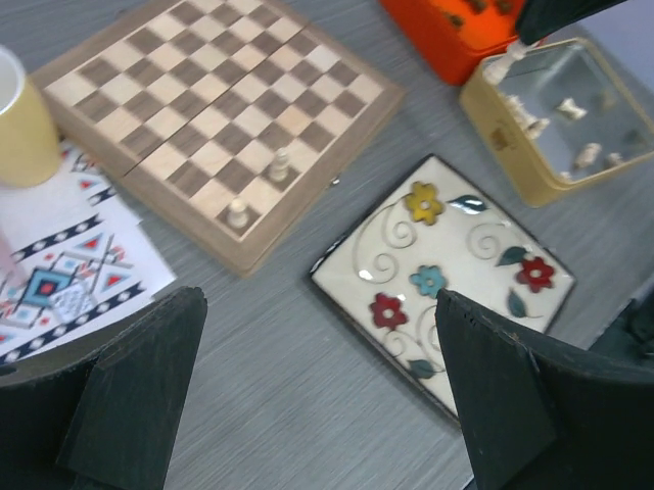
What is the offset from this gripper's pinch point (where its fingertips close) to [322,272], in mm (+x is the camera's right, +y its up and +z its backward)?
(-2, -5, -222)

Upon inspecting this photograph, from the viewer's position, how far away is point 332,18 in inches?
20.50

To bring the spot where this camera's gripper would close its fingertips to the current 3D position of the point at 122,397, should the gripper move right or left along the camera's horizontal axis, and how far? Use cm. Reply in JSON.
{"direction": "left", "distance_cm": 4.2}

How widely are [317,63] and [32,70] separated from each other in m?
0.297

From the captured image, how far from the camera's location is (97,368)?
7.9cm

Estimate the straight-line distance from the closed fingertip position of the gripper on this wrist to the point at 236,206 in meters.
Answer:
0.213

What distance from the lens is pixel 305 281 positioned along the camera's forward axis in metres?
0.386

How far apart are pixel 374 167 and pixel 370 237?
0.309ft

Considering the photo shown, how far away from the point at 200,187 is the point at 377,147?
0.671 ft

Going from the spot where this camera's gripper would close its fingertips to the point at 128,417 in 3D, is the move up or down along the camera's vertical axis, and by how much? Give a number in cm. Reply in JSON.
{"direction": "down", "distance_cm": 2.1}

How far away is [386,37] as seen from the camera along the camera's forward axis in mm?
528

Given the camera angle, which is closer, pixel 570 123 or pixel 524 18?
pixel 524 18

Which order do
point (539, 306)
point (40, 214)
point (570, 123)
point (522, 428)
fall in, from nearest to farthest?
point (522, 428)
point (40, 214)
point (539, 306)
point (570, 123)

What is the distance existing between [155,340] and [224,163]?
0.304m

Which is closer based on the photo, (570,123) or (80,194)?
(80,194)

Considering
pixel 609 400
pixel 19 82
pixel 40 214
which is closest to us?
pixel 609 400

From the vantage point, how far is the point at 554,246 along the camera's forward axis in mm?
460

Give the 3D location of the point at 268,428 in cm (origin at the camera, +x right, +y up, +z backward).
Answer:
(-5.0, -15.1, -33.4)

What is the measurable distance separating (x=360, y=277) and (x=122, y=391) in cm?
30.5

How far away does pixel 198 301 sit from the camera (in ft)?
0.467

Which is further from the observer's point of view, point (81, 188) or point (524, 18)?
point (81, 188)

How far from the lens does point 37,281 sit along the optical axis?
337 millimetres

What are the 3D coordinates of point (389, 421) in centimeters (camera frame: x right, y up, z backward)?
(5.5, -15.5, -35.5)

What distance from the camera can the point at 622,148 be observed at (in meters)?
0.519

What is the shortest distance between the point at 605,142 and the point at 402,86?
287mm

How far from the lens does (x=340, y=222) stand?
0.416 metres

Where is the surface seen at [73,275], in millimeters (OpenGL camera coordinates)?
(-221, -24, -345)
